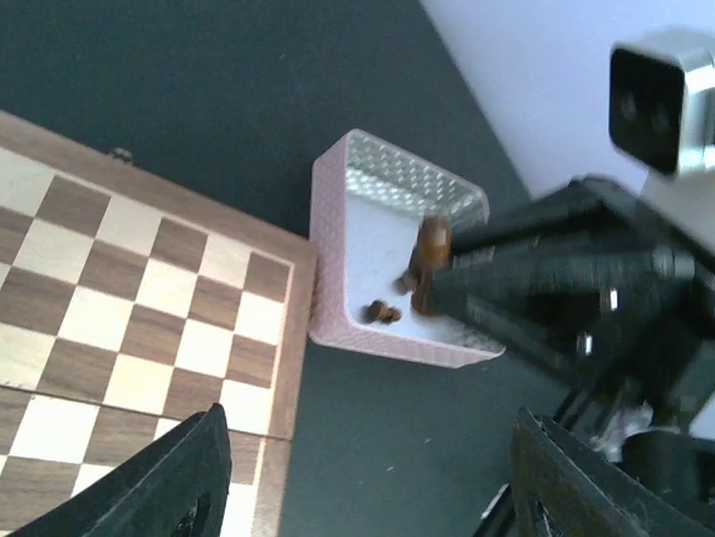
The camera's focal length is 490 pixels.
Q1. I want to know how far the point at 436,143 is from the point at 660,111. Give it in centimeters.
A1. 40.9cm

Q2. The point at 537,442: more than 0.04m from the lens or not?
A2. Yes

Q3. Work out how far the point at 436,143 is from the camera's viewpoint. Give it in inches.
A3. 22.1in

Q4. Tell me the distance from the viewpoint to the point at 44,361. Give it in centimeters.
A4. 24.6cm

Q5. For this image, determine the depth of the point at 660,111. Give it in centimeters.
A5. 16.2cm

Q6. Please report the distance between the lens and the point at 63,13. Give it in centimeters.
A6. 34.2cm

